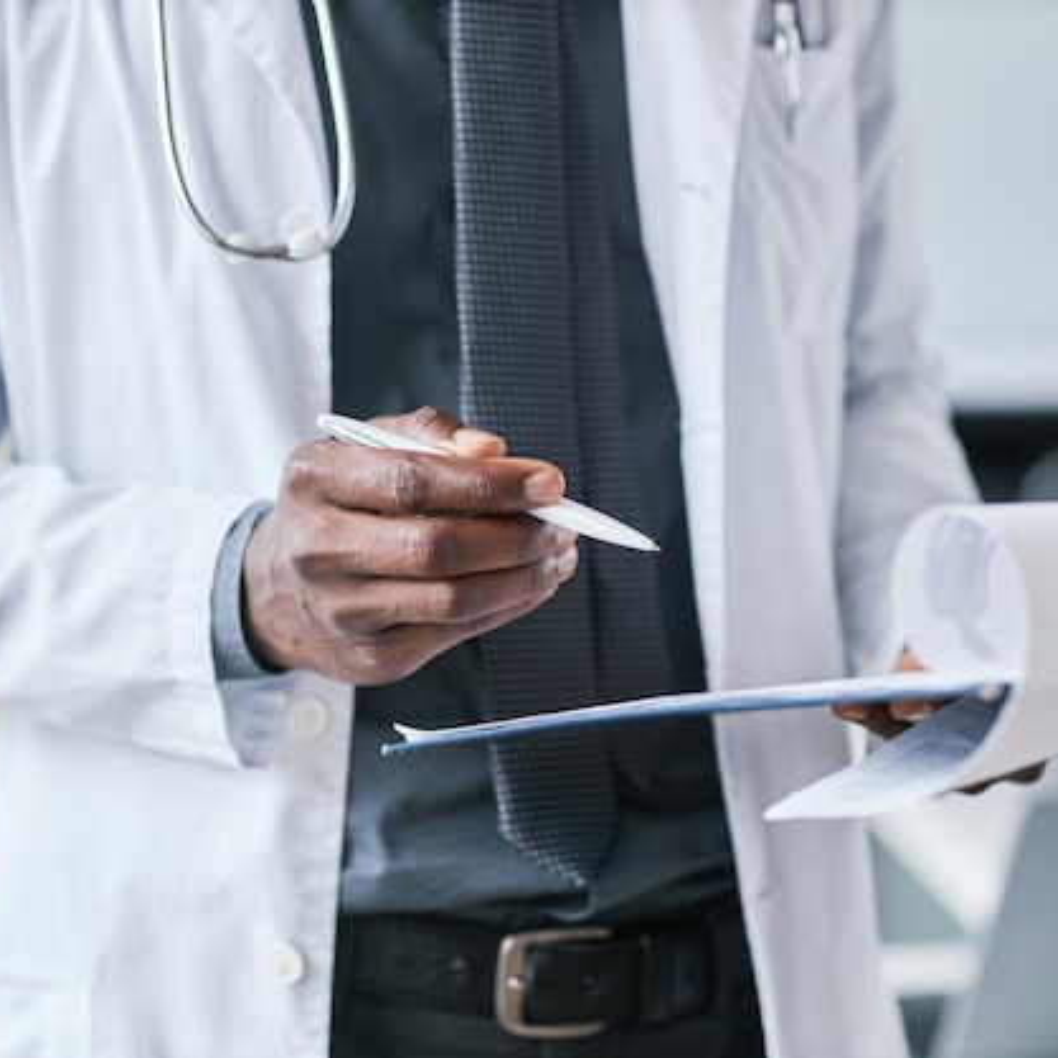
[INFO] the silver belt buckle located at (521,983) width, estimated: 4.7 centimetres
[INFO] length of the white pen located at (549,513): 12.6 centimetres
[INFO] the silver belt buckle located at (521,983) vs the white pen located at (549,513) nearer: the white pen
